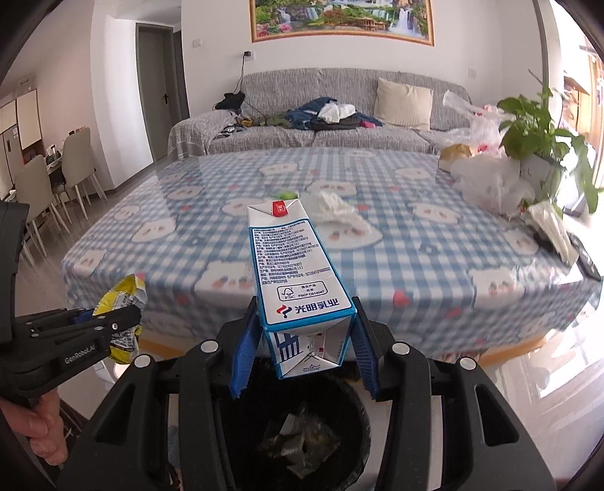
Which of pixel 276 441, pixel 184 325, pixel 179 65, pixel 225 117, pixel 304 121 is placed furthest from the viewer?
pixel 179 65

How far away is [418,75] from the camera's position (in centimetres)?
135.0

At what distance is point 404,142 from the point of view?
1.096 m

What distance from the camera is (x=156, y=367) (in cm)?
6.2

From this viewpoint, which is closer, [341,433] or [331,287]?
[331,287]

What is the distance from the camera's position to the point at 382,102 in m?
1.401

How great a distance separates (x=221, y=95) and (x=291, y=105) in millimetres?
744

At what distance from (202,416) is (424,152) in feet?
4.528

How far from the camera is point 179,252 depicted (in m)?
0.311

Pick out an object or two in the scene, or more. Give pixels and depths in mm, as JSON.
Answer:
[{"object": "blue-and-white milk carton", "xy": [298, 279], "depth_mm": 109}, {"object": "black bin", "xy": [302, 434], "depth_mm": 368}]

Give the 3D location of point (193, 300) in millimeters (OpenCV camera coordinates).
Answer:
(-144, 69, 264)

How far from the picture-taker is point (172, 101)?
9.099 feet

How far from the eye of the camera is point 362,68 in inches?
57.27

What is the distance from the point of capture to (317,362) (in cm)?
10.8

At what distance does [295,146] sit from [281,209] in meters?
1.135

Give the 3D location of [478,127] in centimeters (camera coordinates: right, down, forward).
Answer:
(48.7, -33.9, 46.7)

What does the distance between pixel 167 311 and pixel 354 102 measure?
1.755 meters

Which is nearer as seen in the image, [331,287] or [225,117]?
[331,287]
